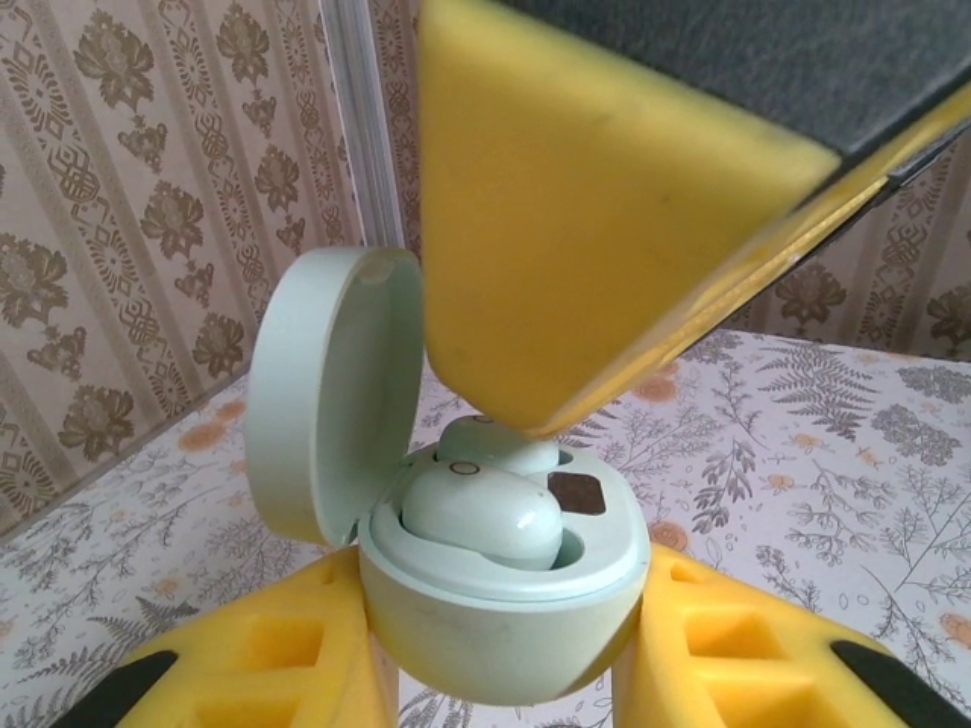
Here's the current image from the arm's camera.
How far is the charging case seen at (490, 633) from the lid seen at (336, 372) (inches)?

Close to 2 in.

